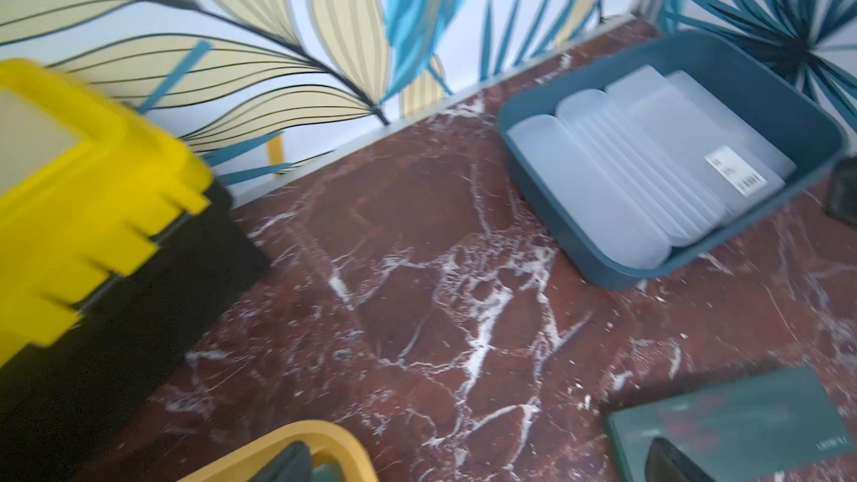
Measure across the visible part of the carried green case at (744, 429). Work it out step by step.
Physical size ≈ 20.3 cm
Edge pixels: (616, 464), (834, 405)
Apparent size = √((834 − 616)² + (464 − 405)²) = 226 px
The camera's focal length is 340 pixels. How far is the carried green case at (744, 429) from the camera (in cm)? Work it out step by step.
Distance = focal length × physical size ÷ apparent size = 340 × 20.3 ÷ 226 = 30.5 cm
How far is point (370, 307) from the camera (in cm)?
35.9
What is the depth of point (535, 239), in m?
0.400
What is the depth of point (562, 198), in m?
0.365
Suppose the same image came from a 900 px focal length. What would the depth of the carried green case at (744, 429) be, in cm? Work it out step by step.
Distance = focal length × physical size ÷ apparent size = 900 × 20.3 ÷ 226 = 80.8 cm
